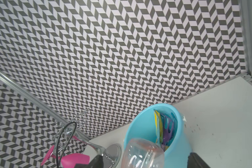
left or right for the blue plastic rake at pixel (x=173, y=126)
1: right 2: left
1
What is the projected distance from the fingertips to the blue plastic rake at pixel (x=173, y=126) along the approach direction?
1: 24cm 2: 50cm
1
